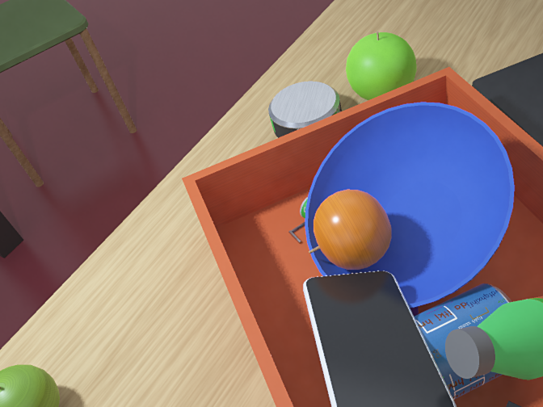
closer one (the bowl near (x=423, y=195), the can near (x=302, y=106)):
The bowl
estimated depth of pixel (x=113, y=234):
666 millimetres
pixel (x=298, y=218) observed depth:
619 millimetres
range offset pixel (x=93, y=293) behind pixel (x=277, y=345):
92 millimetres
pixel (x=408, y=125) camera distance:
540 millimetres
depth reading for pixel (x=214, y=261):
608 millimetres
measured depth of pixel (x=503, y=134):
550 millimetres
range the bowl near (x=423, y=195) to the can near (x=302, y=106):
212 millimetres
